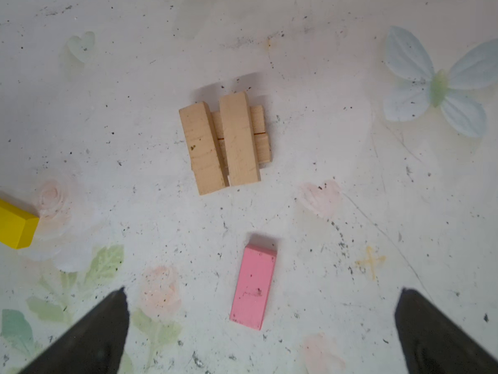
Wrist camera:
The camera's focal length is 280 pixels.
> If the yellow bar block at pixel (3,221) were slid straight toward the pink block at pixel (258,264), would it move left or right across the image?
right
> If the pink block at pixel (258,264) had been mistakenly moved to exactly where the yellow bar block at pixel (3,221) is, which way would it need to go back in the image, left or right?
right
